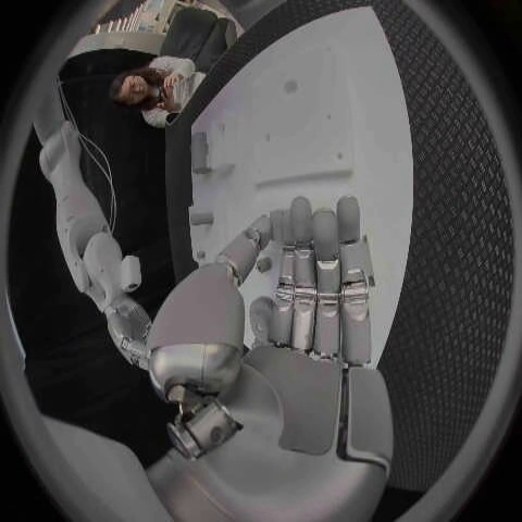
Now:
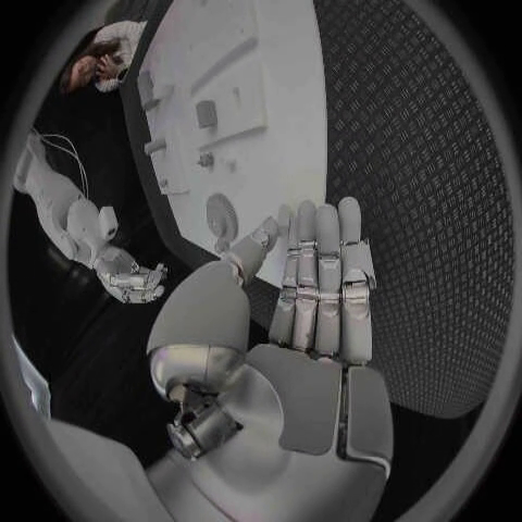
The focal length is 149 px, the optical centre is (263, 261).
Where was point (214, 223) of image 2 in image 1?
[259, 327]
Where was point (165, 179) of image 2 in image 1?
[203, 252]
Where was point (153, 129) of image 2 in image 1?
[198, 194]
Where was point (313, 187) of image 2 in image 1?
[374, 330]
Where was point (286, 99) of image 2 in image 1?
[368, 246]
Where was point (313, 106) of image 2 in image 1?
[392, 262]
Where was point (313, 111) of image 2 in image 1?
[391, 267]
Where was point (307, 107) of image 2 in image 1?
[386, 261]
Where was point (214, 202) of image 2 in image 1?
[263, 309]
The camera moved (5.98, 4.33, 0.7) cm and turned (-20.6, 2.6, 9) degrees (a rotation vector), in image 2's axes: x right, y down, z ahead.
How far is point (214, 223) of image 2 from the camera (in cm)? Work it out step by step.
In image 1: (259, 327)
Lens distortion: too large to triangulate
Depth ≈ 20.1 cm
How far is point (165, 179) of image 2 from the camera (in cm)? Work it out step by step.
In image 1: (203, 252)
Lens distortion: too large to triangulate
Depth ≈ 24.6 cm
